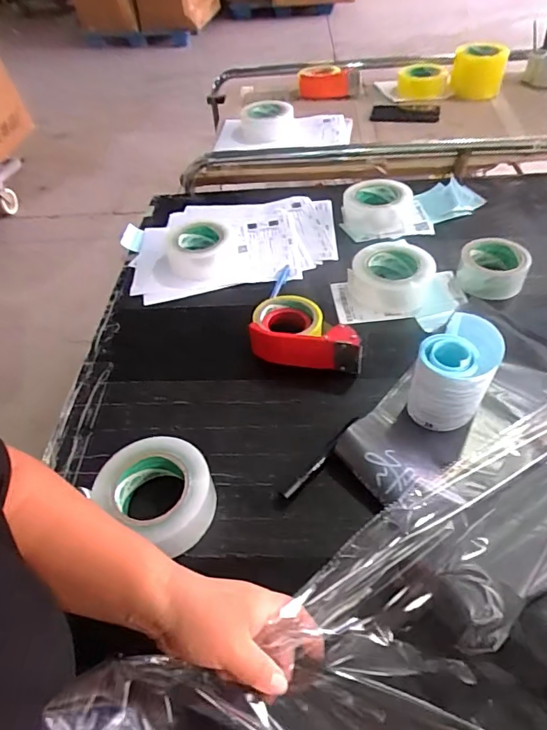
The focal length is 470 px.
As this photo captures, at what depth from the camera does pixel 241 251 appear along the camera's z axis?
895 mm

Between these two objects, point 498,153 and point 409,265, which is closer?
point 409,265

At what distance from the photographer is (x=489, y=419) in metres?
0.605

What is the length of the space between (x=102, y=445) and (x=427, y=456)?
0.405m

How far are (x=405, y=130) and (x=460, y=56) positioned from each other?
234 mm

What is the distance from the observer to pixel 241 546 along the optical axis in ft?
1.656

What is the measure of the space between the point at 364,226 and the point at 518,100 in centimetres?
69.1

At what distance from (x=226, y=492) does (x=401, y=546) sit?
8.48 inches

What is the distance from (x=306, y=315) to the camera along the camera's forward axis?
2.281 ft

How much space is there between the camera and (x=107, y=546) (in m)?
0.377

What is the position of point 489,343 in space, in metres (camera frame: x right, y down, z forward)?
(0.248, -0.025, 0.544)

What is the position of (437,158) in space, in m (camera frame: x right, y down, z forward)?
(0.356, -0.449, 1.029)

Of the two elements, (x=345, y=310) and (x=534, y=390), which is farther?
(x=345, y=310)

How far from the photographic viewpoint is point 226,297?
2.687ft

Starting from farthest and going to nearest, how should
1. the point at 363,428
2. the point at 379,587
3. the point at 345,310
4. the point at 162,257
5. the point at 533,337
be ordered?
the point at 162,257
the point at 345,310
the point at 533,337
the point at 363,428
the point at 379,587

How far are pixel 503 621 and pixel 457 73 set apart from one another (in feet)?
4.170

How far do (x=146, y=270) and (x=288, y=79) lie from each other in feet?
2.795

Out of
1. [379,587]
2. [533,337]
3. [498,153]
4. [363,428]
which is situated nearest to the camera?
[379,587]

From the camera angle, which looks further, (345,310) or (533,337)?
(345,310)

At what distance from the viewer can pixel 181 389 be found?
0.664 metres

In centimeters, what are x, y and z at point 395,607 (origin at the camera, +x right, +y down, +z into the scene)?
(10.2, 20.2, 39.6)

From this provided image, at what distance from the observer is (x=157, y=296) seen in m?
0.821

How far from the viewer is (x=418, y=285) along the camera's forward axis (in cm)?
73.5
